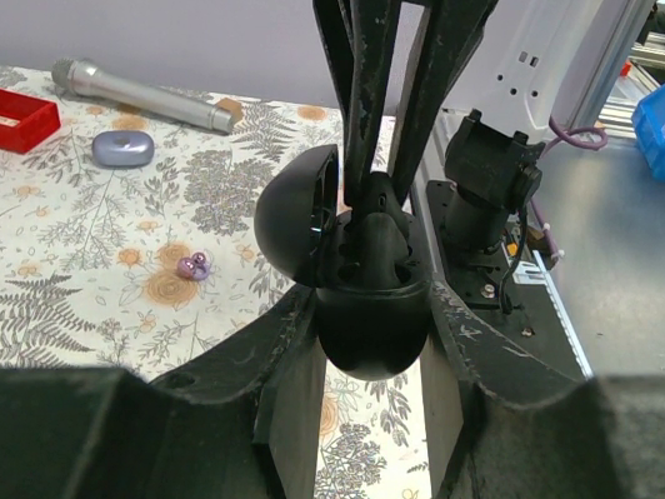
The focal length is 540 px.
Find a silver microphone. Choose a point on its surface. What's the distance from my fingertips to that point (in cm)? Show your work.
Where the fingertips would meet: pixel (372, 283), depth ≈ 14.9 cm
Silver microphone: pixel (78, 75), depth ≈ 66.1 cm
Forward = object depth - fingertip depth = 66.1 - 14.9 = 51.2 cm
Right of the fingertips ≈ -37.2 cm
Down from the fingertips ≈ -19.2 cm
Straight-line distance = √(forward² + right² + down²) = √(51.2² + (-37.2)² + (-19.2)²) = 66.1 cm
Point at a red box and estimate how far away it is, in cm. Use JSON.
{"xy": [4, 119], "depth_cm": 61.5}
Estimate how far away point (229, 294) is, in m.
0.479
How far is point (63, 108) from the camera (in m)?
0.660
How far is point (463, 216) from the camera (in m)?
0.553
